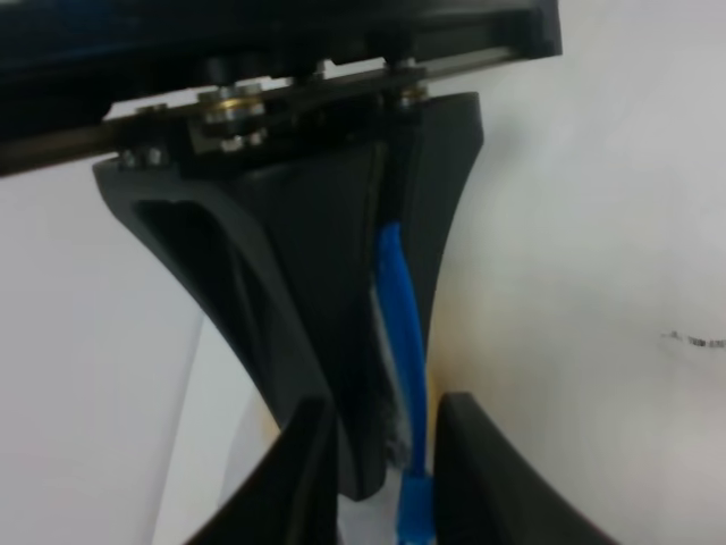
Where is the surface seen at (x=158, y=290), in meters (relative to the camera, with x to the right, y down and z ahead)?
(-0.156, 0.010, 0.510)

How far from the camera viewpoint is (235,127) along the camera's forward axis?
97mm

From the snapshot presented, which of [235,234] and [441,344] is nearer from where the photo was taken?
[235,234]

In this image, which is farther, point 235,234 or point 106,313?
point 106,313

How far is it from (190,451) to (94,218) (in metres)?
0.183

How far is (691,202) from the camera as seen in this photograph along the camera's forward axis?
8.98 inches

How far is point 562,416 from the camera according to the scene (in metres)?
0.256

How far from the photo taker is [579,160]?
0.266 m

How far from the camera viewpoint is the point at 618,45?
259 mm

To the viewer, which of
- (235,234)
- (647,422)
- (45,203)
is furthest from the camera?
(45,203)

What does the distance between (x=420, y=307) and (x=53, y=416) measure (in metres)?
0.428

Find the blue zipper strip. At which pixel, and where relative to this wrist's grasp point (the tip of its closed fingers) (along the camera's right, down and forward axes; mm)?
[403,342], offset (3, -18, 0)

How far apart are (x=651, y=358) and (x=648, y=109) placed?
0.287 feet

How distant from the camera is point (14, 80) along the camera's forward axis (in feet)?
0.270

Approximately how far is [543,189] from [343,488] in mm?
175

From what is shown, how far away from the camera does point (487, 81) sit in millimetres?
312

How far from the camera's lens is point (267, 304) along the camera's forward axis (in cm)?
12.8

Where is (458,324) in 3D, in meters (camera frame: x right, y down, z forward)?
(0.040, 0.021, 0.305)
